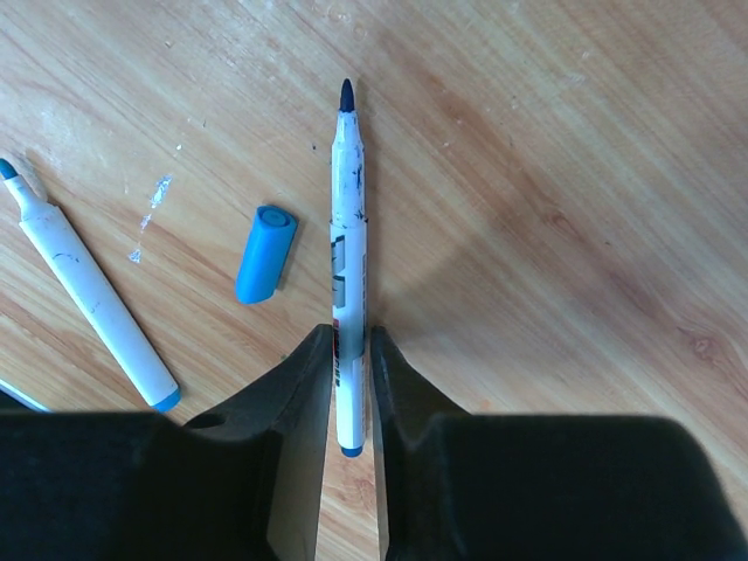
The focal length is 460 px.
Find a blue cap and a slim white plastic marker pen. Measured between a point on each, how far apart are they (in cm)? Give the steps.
Blue cap: pixel (274, 227), depth ~ 12.8 cm
Slim white plastic marker pen: pixel (44, 224), depth ~ 15.4 cm
Gap across the image ~ 8.5 cm
Depth gap = 15.4 - 12.8 = 2.6 cm
Distance = sqrt(gap across the image**2 + depth gap**2) = sqrt(8.5**2 + 2.6**2) = 8.9 cm
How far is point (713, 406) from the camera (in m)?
0.131
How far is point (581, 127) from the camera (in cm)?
10.1
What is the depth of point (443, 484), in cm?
3.1
